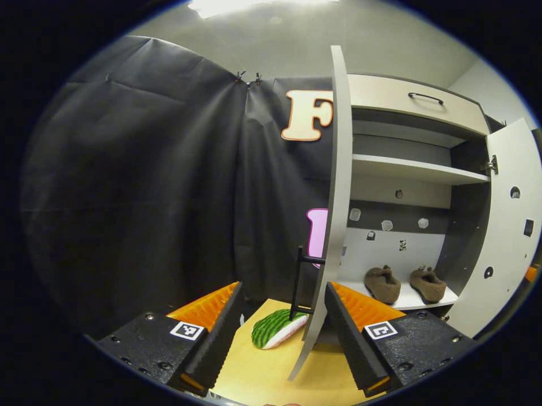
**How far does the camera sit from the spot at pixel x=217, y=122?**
63.6 cm from the camera.

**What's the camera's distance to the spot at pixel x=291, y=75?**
The camera is 71.8 cm from the spot at pixel x=291, y=75.

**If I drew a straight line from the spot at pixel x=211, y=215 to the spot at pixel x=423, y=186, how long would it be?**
It comes to 83.1 cm.

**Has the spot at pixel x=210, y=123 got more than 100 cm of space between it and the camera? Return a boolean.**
false

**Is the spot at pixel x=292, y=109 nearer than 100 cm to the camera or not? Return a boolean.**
true

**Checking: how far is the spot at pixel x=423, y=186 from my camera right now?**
About 51.3 cm from the camera.

